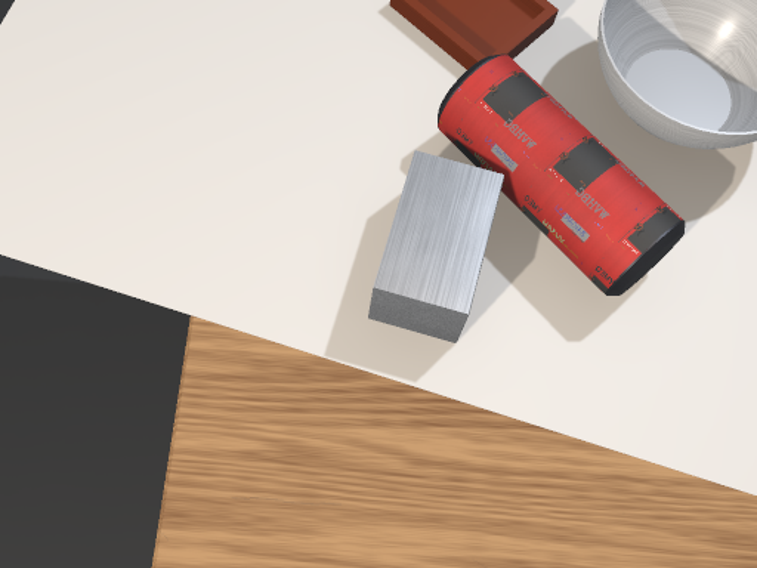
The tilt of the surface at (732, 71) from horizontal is 46°.
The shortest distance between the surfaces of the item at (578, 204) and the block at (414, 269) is 0.3 cm.
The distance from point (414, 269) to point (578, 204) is 8.7 cm.
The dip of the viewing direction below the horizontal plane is 66°.
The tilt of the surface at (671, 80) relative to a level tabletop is 0°.
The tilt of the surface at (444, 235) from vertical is 90°.
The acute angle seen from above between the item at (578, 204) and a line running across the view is 49°.
